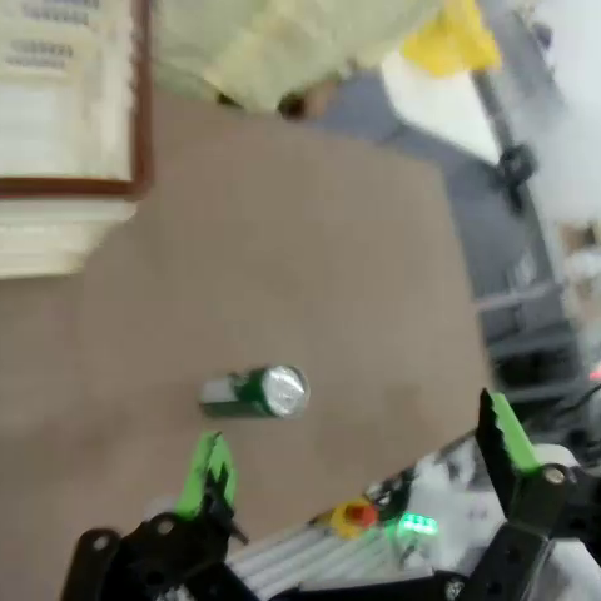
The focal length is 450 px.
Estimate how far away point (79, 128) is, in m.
0.412
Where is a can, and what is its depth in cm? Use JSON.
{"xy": [253, 391], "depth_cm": 40.8}
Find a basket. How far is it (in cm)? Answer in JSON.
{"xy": [0, 238], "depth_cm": 27.2}
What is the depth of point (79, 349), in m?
0.408
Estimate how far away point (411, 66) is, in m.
1.126
